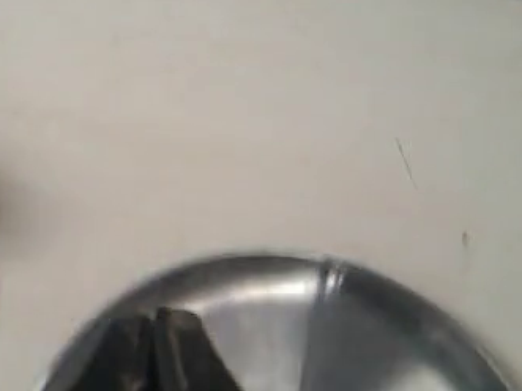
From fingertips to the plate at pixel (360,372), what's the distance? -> 304 mm.
